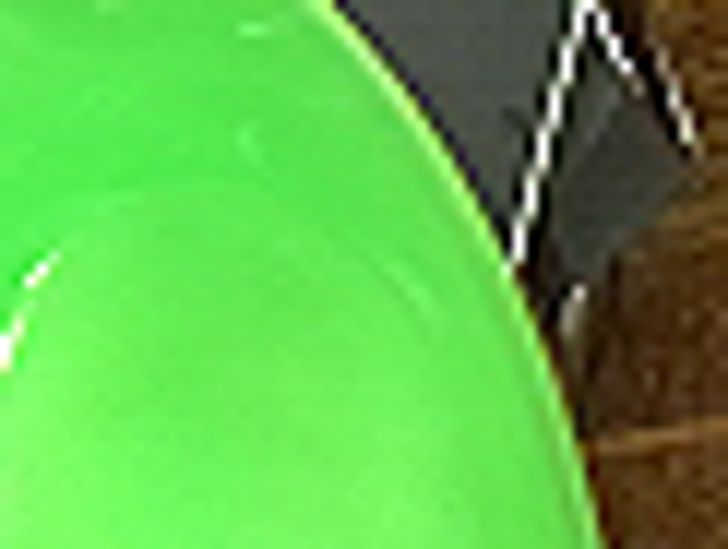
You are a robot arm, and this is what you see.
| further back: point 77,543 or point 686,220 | point 686,220 |
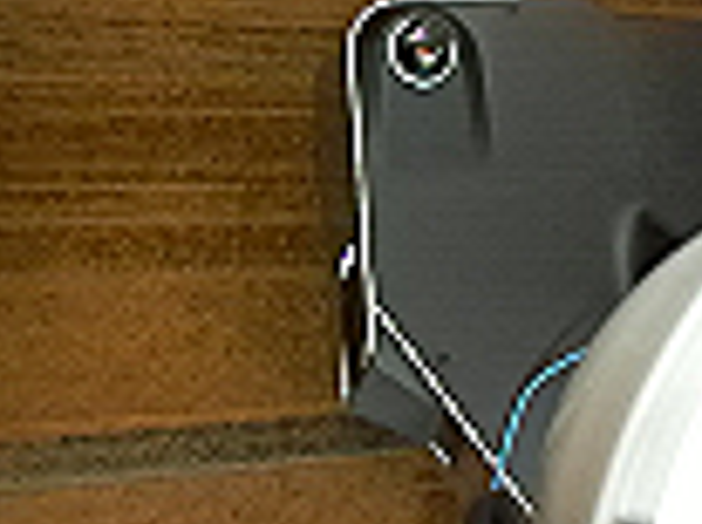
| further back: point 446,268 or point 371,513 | point 371,513 |
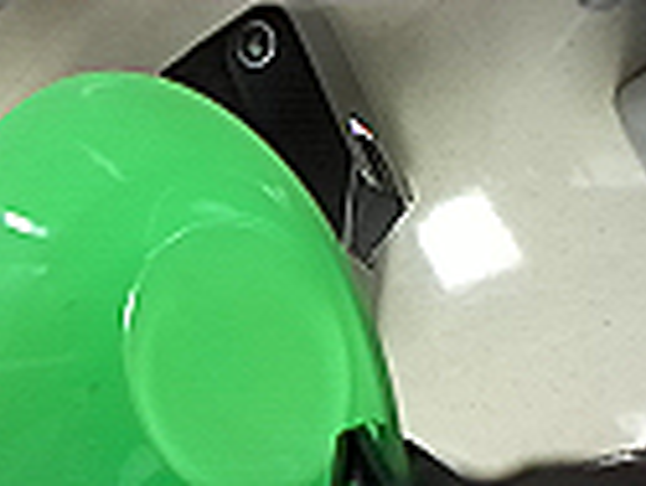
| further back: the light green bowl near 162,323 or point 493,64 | point 493,64 |
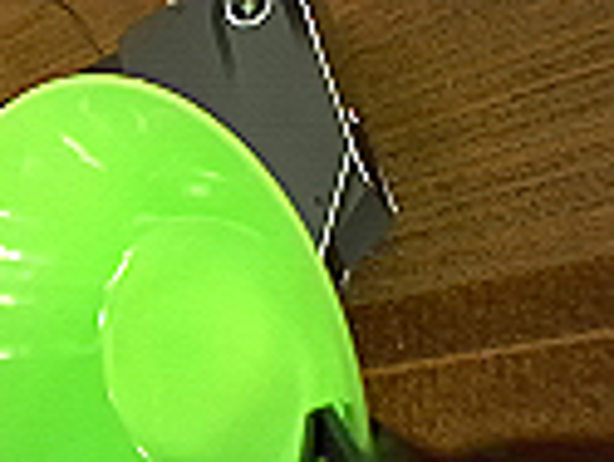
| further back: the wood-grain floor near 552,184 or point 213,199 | wood-grain floor near 552,184 |
